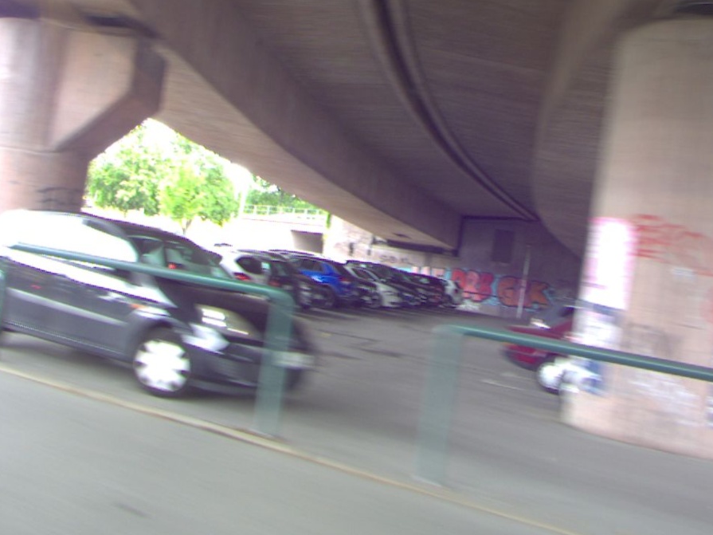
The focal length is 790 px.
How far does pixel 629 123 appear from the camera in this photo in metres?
9.18

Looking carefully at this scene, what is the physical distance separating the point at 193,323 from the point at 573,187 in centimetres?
1698

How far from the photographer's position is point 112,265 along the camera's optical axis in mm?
6465

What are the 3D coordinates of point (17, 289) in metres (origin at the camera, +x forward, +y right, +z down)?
(7.67, -3.32, 0.21)

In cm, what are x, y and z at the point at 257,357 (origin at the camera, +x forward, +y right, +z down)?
(656, -83, 72)

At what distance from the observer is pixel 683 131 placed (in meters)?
8.66

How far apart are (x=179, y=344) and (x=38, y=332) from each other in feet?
5.93

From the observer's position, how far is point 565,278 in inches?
1760

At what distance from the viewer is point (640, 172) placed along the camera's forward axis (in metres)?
8.95

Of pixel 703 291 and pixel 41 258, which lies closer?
pixel 41 258

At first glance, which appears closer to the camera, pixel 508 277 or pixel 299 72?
pixel 299 72

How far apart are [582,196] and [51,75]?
49.9 ft

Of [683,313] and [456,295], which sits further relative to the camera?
[456,295]

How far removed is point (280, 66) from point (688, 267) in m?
15.1

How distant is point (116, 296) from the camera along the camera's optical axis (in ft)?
23.0

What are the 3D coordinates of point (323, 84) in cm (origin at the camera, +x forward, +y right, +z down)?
(2289, -99, -517)

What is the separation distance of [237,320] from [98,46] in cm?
818

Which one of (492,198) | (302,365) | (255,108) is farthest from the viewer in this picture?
(492,198)

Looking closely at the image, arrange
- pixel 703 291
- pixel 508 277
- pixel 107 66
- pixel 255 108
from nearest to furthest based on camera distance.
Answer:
1. pixel 703 291
2. pixel 107 66
3. pixel 255 108
4. pixel 508 277

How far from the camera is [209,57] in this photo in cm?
1640

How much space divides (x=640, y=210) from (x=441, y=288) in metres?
29.1

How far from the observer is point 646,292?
8753 mm

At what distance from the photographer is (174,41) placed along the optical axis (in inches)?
568
